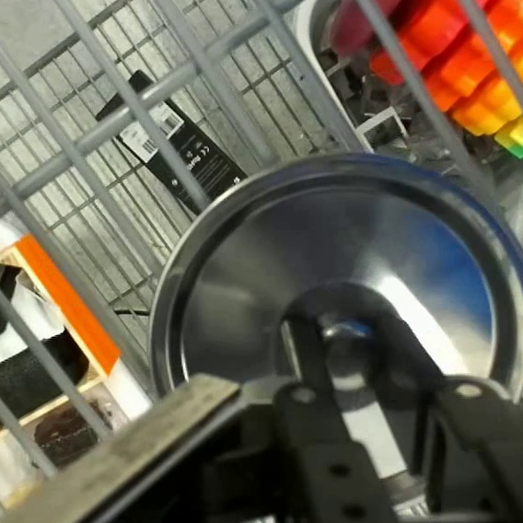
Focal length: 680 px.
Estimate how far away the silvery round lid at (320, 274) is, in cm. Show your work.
True size: about 9.4 cm
Opposite edges: (164, 272), (521, 278)
Size in pixels = sqrt((521 - 164)^2 + (278 - 272)^2) = 357 px
Depth = focal length * true size / size in pixels = 680 * 9.4 / 357 = 17.9 cm
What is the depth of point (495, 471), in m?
0.096
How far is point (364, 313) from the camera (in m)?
0.174
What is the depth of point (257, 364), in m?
0.187
